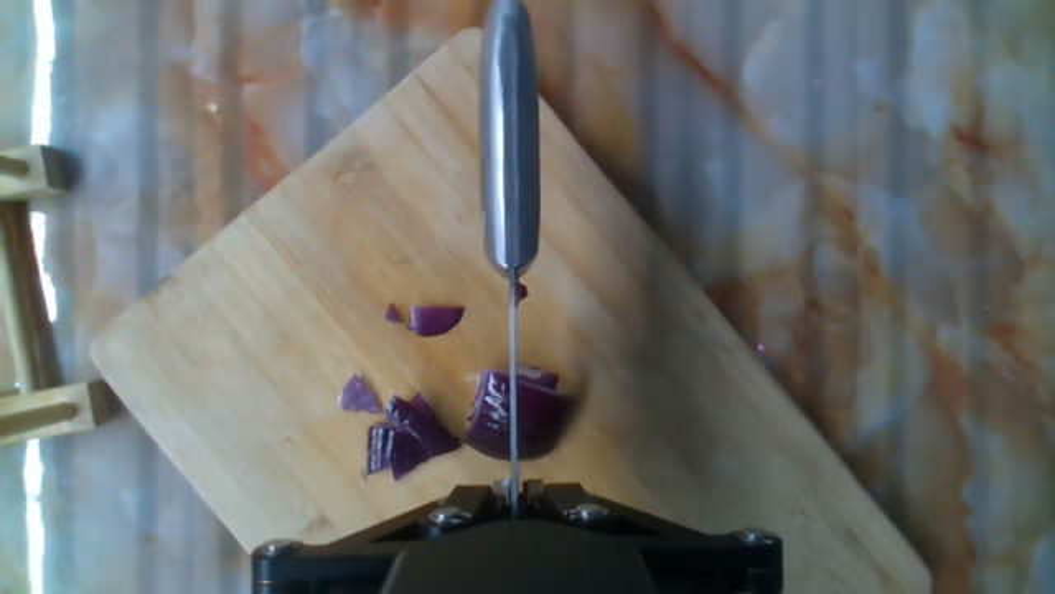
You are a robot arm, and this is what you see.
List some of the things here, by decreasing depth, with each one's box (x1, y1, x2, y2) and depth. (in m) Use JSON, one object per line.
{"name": "red onion piece", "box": [407, 307, 465, 337], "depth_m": 0.340}
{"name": "wooden cutting board", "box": [92, 31, 930, 592], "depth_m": 0.339}
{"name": "red onion piece", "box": [338, 375, 382, 414], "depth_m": 0.339}
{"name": "red onion piece", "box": [366, 422, 430, 480], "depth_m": 0.337}
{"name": "red onion piece", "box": [386, 394, 460, 457], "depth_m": 0.336}
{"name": "red onion piece", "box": [467, 370, 577, 460], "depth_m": 0.335}

